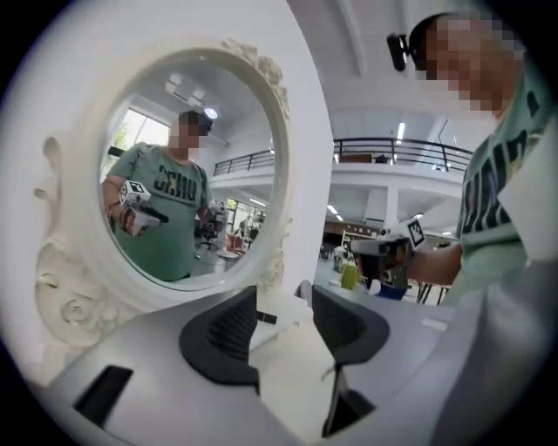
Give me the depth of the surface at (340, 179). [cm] About 284.2 centimeters
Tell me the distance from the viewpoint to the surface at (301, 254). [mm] About 742 millimeters
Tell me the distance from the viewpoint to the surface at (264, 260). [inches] About 15.8 inches
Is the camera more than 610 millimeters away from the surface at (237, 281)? No
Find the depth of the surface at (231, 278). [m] About 0.333 meters
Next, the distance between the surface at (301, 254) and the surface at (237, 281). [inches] About 18.7 inches
